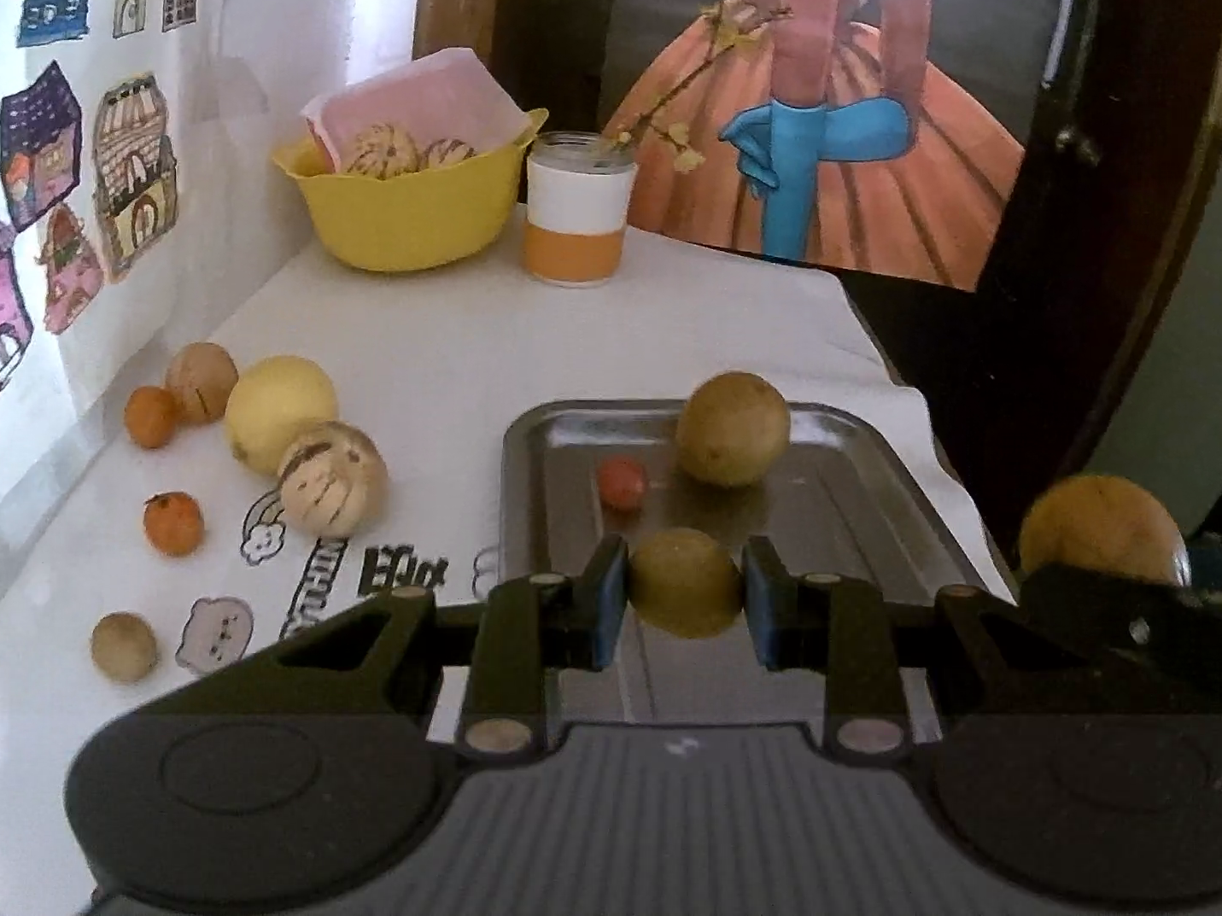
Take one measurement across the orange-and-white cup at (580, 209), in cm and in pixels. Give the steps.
Actual size ≈ 7.5 cm
Edge pixels: (528, 207), (627, 211)
Apparent size = √((627 − 528)² + (211 − 207)²) = 99 px
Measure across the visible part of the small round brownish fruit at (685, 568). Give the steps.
Actual size ≈ 2.6 cm
Edge pixels: (685, 528), (685, 638)
Apparent size = 638 − 528 = 110 px
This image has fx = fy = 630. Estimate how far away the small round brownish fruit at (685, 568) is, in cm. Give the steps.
Distance from the camera = focal length × actual size ÷ apparent size = 630 × 2.6 ÷ 110 = 14.9 cm
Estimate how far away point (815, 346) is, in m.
0.47
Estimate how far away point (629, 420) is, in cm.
33.3
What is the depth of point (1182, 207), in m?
0.60
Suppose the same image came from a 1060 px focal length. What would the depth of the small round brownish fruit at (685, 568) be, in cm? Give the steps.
Distance from the camera = focal length × actual size ÷ apparent size = 1060 × 2.6 ÷ 110 = 25.1 cm
